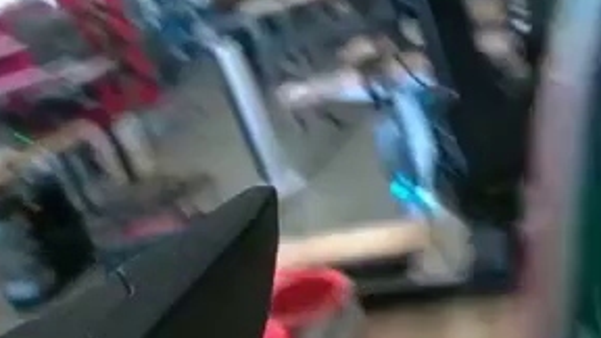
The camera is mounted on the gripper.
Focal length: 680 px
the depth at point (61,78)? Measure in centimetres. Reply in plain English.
Relative to the camera, point (61,78) sits at a depth of 440.4 cm.
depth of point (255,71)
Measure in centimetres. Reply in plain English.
Point (255,71) lies at roughly 419.5 cm from the camera.
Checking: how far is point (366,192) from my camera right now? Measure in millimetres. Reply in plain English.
Along the camera's viewing axis, point (366,192) is 3254 mm out.
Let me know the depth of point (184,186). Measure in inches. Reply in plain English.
Along the camera's viewing axis, point (184,186) is 170.8 in out.
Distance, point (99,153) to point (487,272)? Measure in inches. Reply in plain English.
distance from point (99,153) to point (487,272) is roughly 165.0 in
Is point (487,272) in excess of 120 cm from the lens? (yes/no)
No
